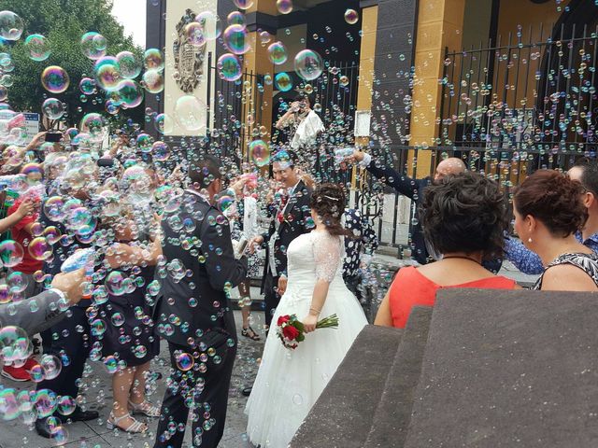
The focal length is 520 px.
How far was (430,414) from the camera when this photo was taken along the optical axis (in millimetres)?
880

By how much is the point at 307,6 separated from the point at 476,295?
49.3 ft

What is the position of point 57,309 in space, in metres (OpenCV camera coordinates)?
(-1.03, 0.37, 2.22)

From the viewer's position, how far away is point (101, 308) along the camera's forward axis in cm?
385

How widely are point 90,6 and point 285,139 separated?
1116 inches

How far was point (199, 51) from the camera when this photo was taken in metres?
14.4

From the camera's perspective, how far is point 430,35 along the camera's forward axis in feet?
30.4

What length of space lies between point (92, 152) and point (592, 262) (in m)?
5.97

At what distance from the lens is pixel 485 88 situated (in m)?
8.01

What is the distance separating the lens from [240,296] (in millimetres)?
6398

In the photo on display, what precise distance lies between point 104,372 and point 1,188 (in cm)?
188

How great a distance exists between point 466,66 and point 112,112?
306 inches

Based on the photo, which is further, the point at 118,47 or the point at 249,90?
the point at 118,47

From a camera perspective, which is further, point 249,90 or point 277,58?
point 249,90

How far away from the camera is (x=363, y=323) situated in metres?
3.83

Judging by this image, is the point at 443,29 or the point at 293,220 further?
the point at 443,29

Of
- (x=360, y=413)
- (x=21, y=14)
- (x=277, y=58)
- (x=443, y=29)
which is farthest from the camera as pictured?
(x=21, y=14)

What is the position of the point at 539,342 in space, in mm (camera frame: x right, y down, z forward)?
(448, 220, 970)

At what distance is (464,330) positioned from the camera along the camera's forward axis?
107 centimetres

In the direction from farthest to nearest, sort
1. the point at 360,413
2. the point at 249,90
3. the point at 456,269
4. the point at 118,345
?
1. the point at 249,90
2. the point at 118,345
3. the point at 456,269
4. the point at 360,413

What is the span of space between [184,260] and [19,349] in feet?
3.29

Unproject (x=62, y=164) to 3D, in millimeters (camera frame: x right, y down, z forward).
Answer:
(-2180, -546, 4789)

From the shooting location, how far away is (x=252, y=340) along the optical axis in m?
5.83
